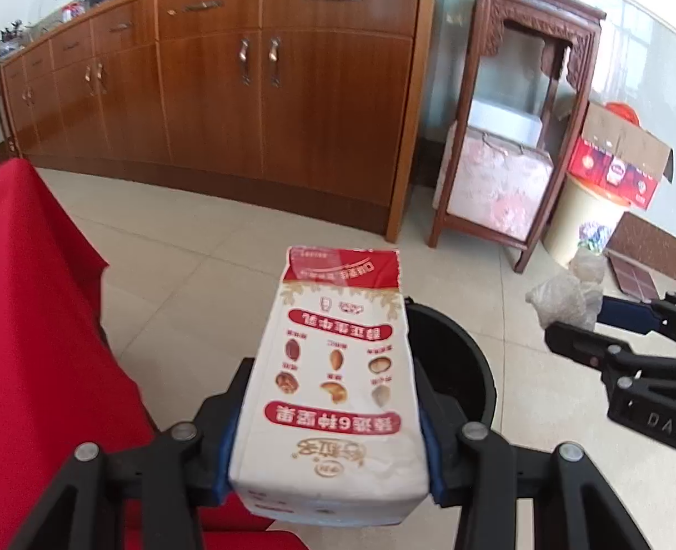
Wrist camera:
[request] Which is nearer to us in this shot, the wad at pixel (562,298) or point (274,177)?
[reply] The wad at pixel (562,298) is the nearer one.
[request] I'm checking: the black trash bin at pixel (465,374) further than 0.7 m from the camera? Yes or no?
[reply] no
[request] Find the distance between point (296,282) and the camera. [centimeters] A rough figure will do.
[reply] Its depth is about 13 cm.
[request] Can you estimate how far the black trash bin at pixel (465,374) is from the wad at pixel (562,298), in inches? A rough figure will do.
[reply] It's about 11 in.
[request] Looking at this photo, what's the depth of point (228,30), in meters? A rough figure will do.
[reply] Estimated at 0.69 m.
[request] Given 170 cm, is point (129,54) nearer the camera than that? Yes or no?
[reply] yes
